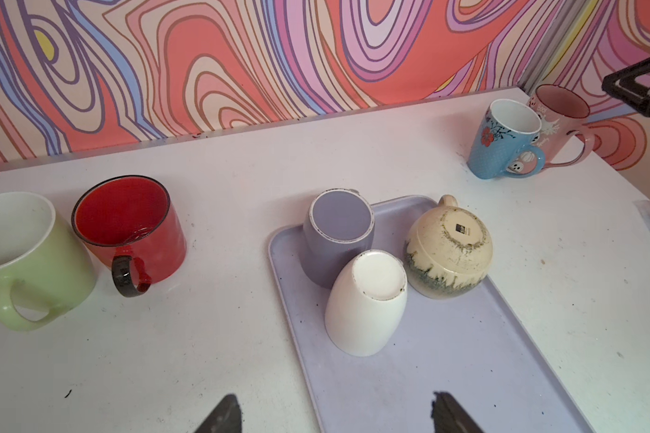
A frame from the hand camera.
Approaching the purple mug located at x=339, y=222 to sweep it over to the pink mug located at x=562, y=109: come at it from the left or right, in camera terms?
left
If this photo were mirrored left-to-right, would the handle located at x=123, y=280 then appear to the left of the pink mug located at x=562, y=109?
no
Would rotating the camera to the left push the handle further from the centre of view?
no
